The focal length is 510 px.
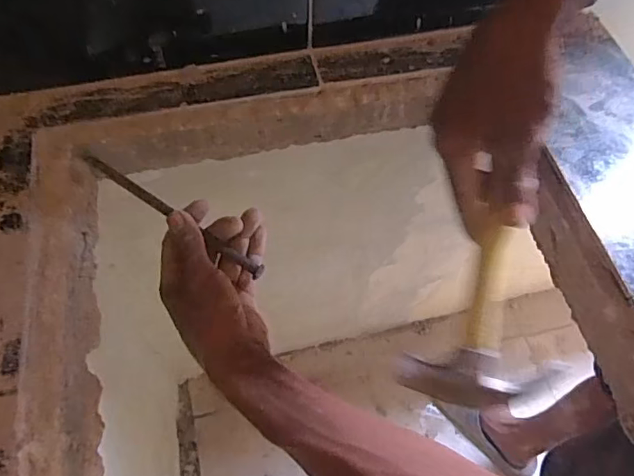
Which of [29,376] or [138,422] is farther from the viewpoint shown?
[138,422]

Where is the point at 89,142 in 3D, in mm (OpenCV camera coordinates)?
(-199, -83, 442)

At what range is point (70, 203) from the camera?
1.380ft

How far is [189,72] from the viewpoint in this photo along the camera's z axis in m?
0.457

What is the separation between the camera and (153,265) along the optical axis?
0.790 meters

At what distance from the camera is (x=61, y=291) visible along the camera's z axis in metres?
0.373

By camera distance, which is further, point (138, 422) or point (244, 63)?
point (138, 422)

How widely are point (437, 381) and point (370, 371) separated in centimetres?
88.7

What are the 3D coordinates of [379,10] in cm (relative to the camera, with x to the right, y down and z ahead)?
(9.2, -33.2, 74.1)

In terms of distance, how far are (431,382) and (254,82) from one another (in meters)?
0.294

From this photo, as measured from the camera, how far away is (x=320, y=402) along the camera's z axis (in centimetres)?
32.9

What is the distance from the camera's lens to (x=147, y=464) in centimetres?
105.9

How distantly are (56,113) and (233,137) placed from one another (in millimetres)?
151

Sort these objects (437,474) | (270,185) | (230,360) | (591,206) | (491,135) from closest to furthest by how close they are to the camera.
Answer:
1. (437,474)
2. (491,135)
3. (230,360)
4. (591,206)
5. (270,185)

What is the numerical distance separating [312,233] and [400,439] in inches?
19.99

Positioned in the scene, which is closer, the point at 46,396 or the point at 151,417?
the point at 46,396

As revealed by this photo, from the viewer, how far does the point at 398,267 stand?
970 mm

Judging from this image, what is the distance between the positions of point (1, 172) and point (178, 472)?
89.7 cm

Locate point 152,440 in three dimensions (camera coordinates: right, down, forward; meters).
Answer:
(-0.352, 0.434, 1.082)

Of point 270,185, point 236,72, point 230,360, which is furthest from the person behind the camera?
point 270,185

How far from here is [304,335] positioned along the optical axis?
1183 millimetres

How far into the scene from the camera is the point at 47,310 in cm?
35.8

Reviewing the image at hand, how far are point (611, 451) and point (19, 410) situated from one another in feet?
1.913
